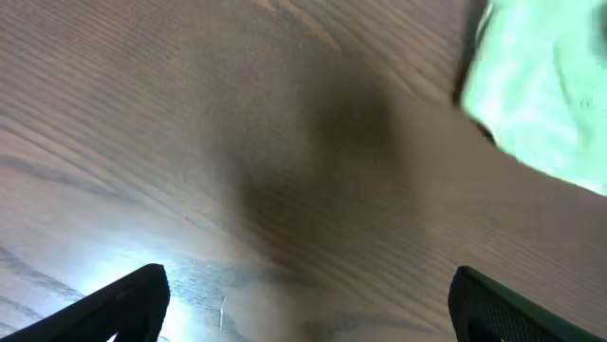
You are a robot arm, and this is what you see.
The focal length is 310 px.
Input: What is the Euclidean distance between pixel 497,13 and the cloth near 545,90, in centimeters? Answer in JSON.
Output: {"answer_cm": 9.1}
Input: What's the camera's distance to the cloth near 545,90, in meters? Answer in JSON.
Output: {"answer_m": 0.306}
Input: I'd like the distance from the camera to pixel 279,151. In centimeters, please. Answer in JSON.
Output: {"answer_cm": 23.9}
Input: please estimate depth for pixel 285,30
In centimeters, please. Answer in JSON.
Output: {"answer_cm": 25.4}
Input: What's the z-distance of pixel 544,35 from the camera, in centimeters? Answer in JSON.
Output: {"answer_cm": 31.2}
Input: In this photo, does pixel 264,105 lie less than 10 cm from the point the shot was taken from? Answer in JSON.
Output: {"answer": false}
